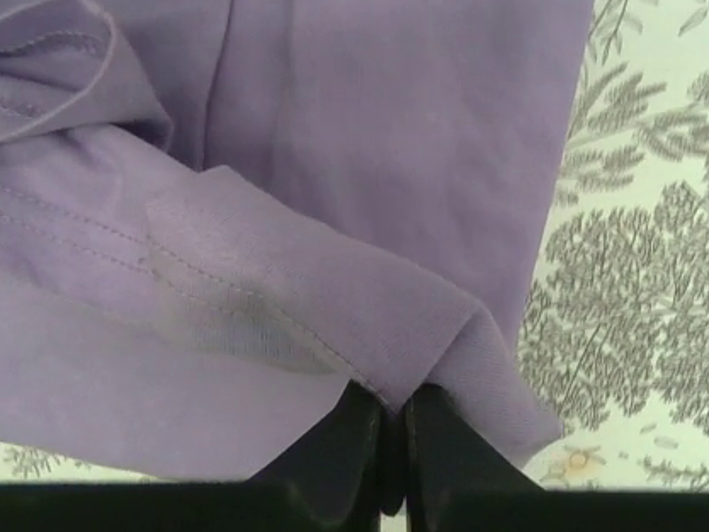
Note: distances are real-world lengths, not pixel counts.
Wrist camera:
dist the point at column 439, row 257 to the point at column 541, row 272: 4 cm
more distant: the point at column 368, row 398 or the point at column 502, row 410: the point at column 502, row 410
distance camera to the point at column 439, row 257: 21 cm
the point at column 541, row 272 distance to camera: 22 cm
distance between the point at column 459, row 34 and the point at column 502, row 410: 11 cm
nearest pick (the point at column 48, row 33, the point at column 459, row 34): the point at column 48, row 33
estimated depth of the point at column 359, row 182: 21 cm
the point at column 368, row 398 / the point at column 48, row 33 distance: 12 cm
